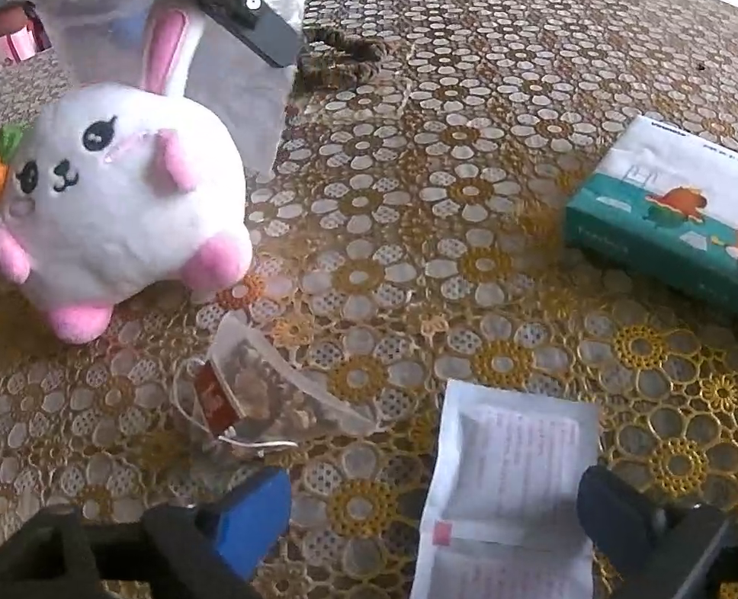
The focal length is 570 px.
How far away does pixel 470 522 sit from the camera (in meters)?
0.148

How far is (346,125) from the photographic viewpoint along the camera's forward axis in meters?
0.294

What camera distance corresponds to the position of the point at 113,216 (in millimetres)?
177

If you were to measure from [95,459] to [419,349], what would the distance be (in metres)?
0.124

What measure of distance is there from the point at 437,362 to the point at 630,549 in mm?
106

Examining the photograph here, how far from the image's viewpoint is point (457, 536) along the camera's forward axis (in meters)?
0.146

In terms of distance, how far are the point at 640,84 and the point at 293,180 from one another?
20.7 cm

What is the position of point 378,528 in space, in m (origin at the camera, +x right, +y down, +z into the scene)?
(0.002, 0.065, 0.152)

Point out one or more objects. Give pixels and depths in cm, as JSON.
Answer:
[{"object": "white plush rabbit", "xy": [113, 206], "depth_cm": 17.5}, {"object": "tissue pack", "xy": [717, 229], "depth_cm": 17.7}, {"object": "white sachet", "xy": [502, 501], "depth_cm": 15.0}, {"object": "round gold-patterned table", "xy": [525, 52], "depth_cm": 32.7}, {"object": "tea bag", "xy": [251, 395], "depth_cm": 15.8}]

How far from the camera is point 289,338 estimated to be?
204mm

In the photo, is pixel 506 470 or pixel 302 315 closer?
pixel 506 470

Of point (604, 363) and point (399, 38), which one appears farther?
point (399, 38)

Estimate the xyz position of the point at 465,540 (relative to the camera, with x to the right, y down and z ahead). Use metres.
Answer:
(0.026, 0.066, 0.145)

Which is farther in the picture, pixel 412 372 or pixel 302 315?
pixel 302 315

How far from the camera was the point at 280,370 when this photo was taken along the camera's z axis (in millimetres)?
165

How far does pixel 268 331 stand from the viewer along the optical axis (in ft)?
0.683

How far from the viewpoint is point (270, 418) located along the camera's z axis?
161 millimetres

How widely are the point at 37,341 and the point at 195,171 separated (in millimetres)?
123
